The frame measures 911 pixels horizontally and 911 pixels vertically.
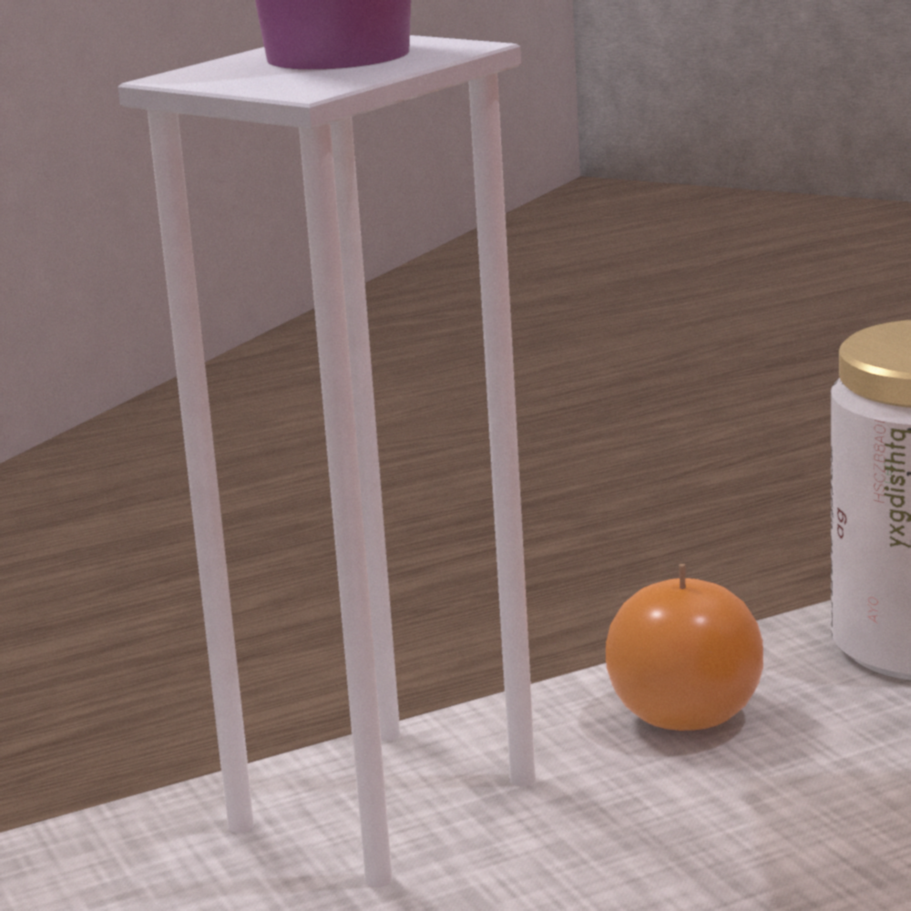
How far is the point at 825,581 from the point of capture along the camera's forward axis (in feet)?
8.947

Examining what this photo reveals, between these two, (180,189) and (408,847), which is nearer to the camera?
(180,189)

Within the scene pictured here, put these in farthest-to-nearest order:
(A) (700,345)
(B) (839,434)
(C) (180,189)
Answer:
(A) (700,345) > (B) (839,434) > (C) (180,189)

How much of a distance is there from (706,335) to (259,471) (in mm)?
892

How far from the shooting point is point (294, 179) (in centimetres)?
388.3

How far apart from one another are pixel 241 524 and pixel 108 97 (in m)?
0.808

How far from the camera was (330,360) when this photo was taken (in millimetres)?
719

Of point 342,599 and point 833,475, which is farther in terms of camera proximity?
point 833,475

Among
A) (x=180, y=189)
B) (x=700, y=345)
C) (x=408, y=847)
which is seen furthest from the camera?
(x=700, y=345)

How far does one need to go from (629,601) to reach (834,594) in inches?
4.19

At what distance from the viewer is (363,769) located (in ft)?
2.538

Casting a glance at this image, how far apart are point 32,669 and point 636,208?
2.234 m

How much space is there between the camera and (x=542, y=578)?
9.147 ft

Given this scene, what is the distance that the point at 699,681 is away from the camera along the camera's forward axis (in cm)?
85.6

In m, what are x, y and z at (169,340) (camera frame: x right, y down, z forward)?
(-0.478, -0.193, 3.635)

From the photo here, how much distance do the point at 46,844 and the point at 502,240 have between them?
0.291m

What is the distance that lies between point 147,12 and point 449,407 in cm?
79.8

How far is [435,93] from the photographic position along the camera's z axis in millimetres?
4254

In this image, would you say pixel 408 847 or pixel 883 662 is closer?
pixel 408 847

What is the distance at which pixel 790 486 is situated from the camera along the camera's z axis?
9.952ft

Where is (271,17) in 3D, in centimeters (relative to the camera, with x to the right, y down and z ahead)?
(-6.2, -14.8, 73.5)

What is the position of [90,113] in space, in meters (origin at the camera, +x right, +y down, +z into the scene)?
(-0.569, -0.534, 3.387)

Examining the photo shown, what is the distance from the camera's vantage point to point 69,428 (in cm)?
344.4
